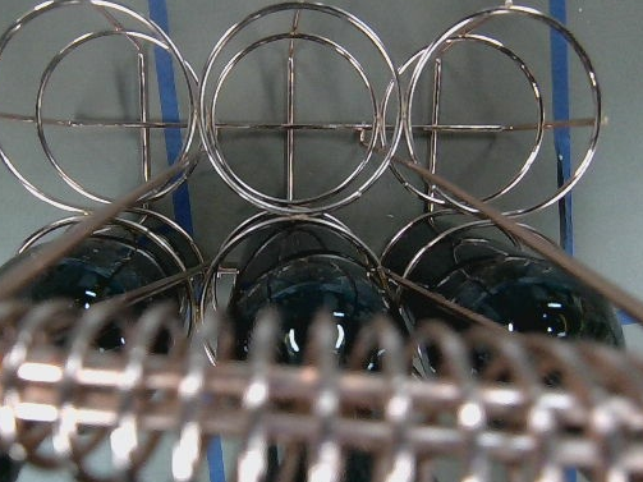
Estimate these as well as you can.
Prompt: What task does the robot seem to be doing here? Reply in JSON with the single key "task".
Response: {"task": "handling dark, rounded objects in a wire rack"}

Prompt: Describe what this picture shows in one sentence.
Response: A close view from above of a metal wire rack with round rings, some empty and some holding dark, shiny objects, with a blurry metal coil in front.

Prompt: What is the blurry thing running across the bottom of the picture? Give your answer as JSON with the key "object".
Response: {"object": "metal wire coil"}

Prompt: Work out how far pixel 90,137 is from the camera's viewpoint. Report lengths in cm.
Response: Close to 34.9 centimetres.

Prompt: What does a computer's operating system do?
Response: It manages the computer's hardware and lets other programs run.

Prompt: What's the depth to the coil handle near 301,408? Report lengths in cm.
Response: Looks like 11.5 centimetres.

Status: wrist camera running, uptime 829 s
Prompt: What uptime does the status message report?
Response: 829 s

